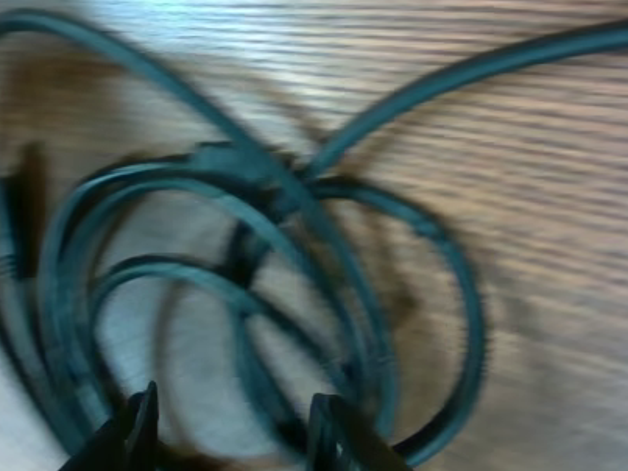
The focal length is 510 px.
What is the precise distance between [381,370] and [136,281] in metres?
0.084

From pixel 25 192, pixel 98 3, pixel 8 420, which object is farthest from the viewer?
pixel 8 420

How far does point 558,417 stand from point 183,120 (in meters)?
0.127

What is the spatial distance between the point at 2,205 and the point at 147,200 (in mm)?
60

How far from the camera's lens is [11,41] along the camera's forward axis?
161mm

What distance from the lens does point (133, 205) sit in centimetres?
15.9

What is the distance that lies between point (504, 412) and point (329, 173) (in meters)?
0.076

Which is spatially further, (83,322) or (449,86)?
(83,322)

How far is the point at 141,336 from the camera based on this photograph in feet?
0.551

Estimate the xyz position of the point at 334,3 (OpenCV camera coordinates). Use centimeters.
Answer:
(0.5, -5.9, 13.0)

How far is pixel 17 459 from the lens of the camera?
20.1 cm

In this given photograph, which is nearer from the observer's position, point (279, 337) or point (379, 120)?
point (379, 120)

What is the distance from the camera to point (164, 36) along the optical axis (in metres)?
0.145

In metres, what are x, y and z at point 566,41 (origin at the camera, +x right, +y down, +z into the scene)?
(0.053, -0.042, 0.116)

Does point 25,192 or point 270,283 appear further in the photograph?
point 25,192

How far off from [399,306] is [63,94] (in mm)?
127

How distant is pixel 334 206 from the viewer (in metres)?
0.140

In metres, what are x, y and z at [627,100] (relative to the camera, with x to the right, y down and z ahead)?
(0.066, -0.029, 0.117)

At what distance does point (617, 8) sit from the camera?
0.375ft

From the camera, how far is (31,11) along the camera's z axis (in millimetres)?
156

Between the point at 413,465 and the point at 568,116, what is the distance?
9.7 centimetres

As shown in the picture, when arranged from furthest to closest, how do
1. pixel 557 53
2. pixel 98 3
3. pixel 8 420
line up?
pixel 8 420 → pixel 98 3 → pixel 557 53

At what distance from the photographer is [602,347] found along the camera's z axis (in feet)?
0.419
